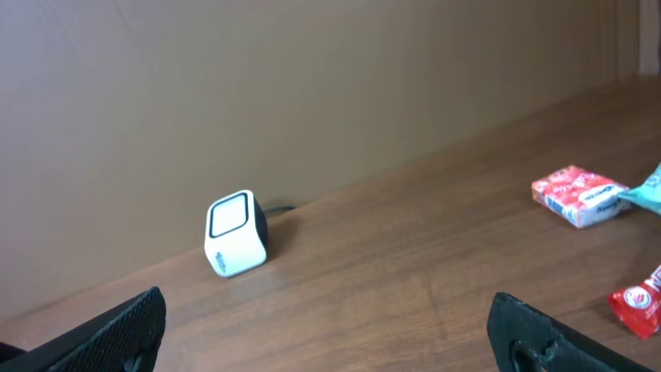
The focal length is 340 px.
Aligning the TCP with the green packet seen at 643,195 requires a shift to the right.
Aligning the TCP with the red-and-white packet seen at 634,301 requires a shift to the right.
The approach-axis offset between the TCP and the green packet seen at 643,195 is 0.198 m.
Depth-wise, along the approach, the red-and-white packet seen at 634,301 lies in front of the fingers by 0.114 m.
